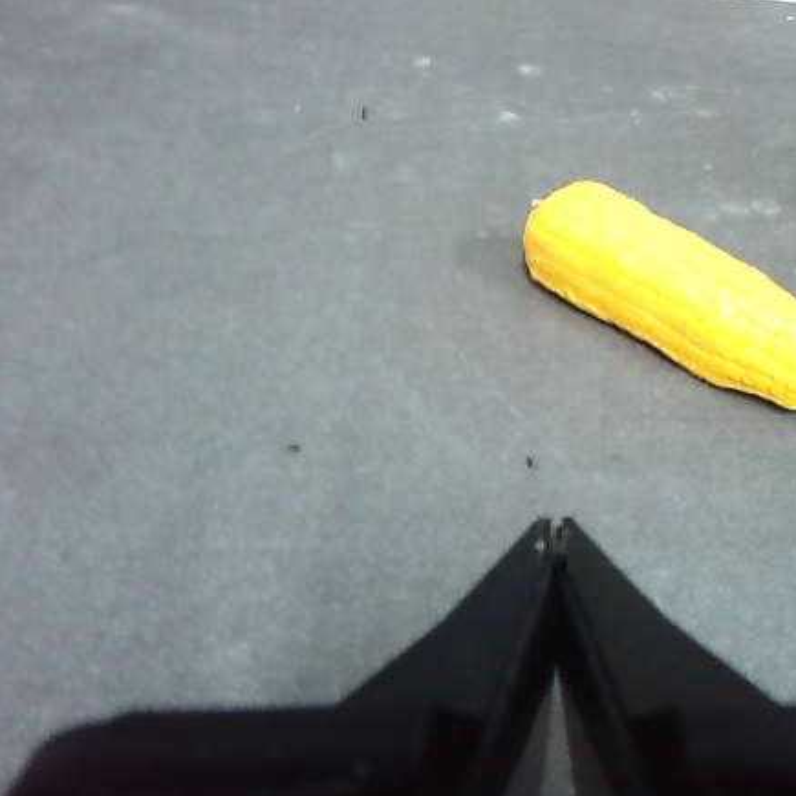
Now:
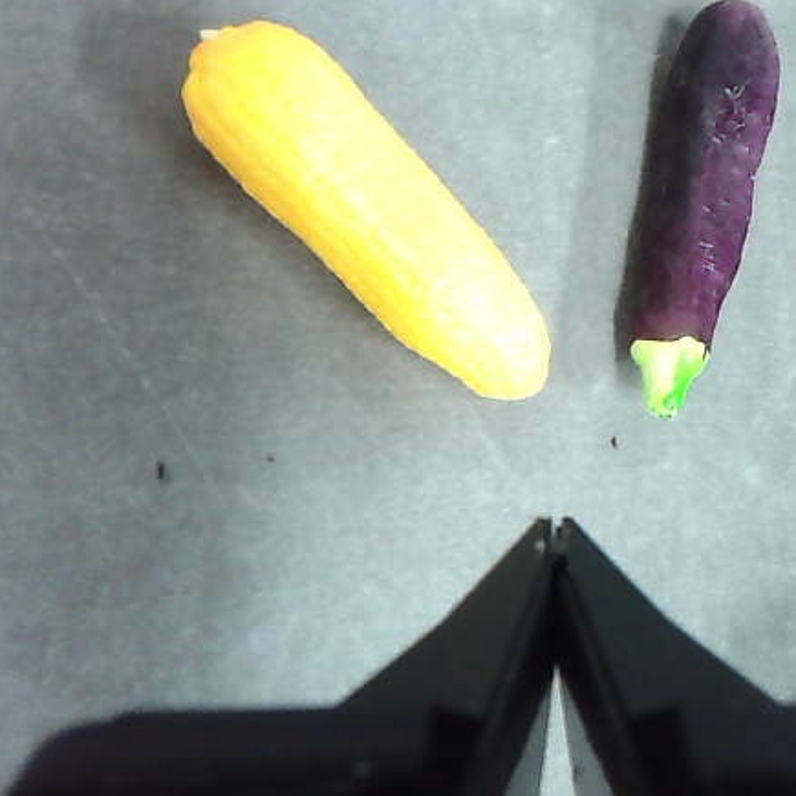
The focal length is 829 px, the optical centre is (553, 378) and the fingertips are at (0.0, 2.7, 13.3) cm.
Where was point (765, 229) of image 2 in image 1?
out of view
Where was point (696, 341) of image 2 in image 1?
out of view
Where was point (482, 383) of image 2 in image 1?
[789, 375]
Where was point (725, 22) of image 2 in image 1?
out of view
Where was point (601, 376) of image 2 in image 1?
out of view
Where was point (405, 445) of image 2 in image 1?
[731, 452]
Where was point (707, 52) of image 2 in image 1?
out of view
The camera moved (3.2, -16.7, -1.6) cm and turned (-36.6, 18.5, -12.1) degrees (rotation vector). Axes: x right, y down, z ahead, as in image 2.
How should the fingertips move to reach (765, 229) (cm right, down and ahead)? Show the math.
Match in image 1: out of view, so can't triangulate
Depth: about 35.6 cm
Right of the camera = (x - centre x) * depth / focal length = (765 - 553) * 35.6 / 829 = 9.1 cm
Down from the camera = (y - centre y) * depth / focal length = (229 - 378) * 35.6 / 829 = -6.4 cm
From the fingertips = (right, down, depth) - fingertips = (9.1, -6.4, 35.6) - (0.0, 2.7, 13.3) = (9.1, -9.1, 22.3) cm
Between the fingers? no
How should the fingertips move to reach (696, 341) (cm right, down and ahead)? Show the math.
Match in image 1: out of view, so can't triangulate
Depth: about 28.6 cm
Right of the camera = (x - centre x) * depth / focal length = (696 - 553) * 28.6 / 829 = 4.9 cm
Down from the camera = (y - centre y) * depth / focal length = (341 - 378) * 28.6 / 829 = -1.3 cm
From the fingertips = (right, down, depth) - fingertips = (4.9, -1.3, 28.6) - (0.0, 2.7, 13.3) = (4.9, -4.0, 15.3) cm
Between the fingers? no
